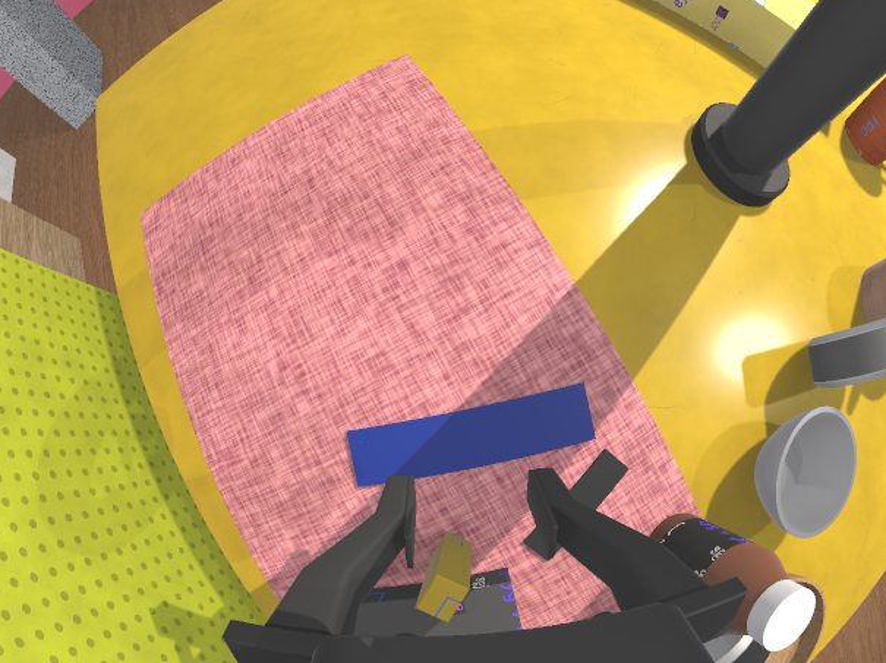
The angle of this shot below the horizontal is 79°.
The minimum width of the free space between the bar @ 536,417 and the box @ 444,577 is 0.036m.
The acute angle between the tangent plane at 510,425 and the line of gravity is 90°.
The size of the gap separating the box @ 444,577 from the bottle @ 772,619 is 0.109m.
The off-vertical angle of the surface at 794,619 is 90°.
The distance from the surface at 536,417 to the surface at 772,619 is 0.165m.
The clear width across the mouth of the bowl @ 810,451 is 0.077m.
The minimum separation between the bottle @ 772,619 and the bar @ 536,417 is 0.075m.
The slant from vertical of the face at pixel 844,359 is 18°.
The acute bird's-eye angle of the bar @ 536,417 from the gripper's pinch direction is 9°.
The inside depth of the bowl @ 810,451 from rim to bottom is 0.042m.
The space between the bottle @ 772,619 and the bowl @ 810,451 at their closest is 0.031m.
